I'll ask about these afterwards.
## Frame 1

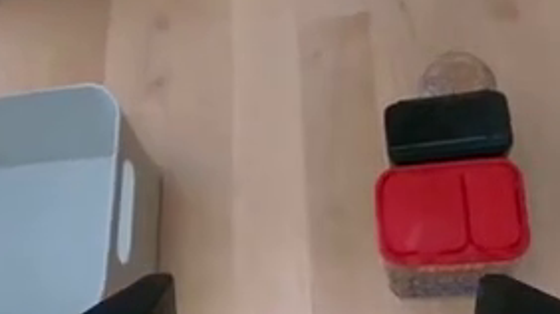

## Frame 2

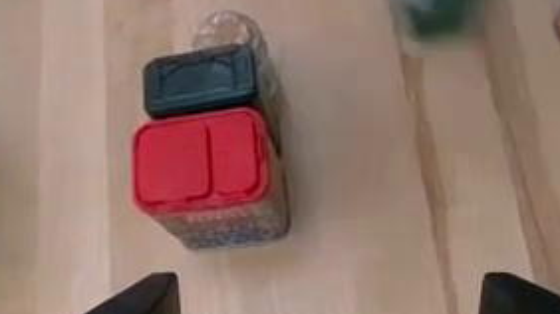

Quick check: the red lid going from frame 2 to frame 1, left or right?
right
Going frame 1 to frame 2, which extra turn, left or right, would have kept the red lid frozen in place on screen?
left
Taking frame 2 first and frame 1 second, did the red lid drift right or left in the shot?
right
